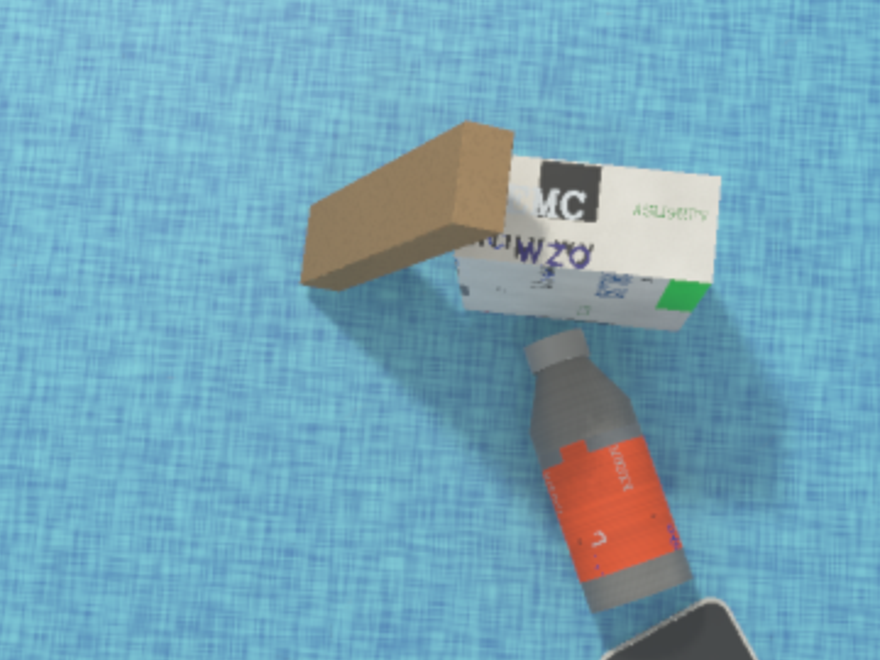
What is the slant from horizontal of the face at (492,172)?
24°
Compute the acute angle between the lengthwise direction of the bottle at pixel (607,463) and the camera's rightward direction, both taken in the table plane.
72°
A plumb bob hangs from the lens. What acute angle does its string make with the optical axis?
9°
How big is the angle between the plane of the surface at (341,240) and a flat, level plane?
66°
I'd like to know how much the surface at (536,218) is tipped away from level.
0°
